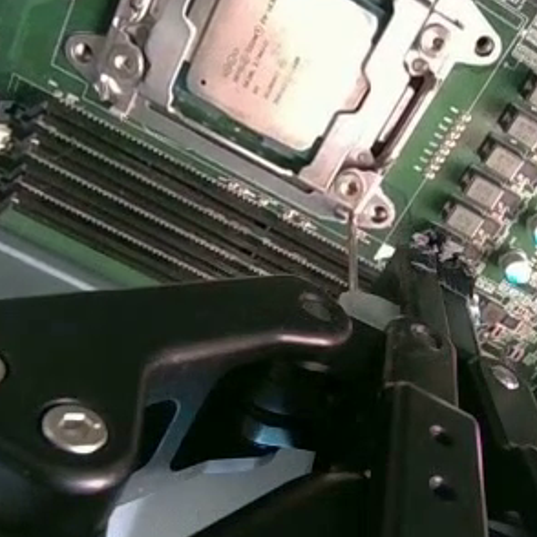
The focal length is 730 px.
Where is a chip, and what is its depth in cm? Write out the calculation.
Pixel: (284, 50)
Edges: (212, 16), (364, 92)
Size in the image = sqrt((364 - 212)^2 + (92 - 16)^2) = 170 px
Real size ≈ 4.4 cm
Depth = focal length * real size / size in the image = 730 * 4.4 / 170 = 18.9 cm
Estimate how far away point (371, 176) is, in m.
0.209
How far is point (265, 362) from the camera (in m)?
0.105
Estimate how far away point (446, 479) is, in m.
0.086
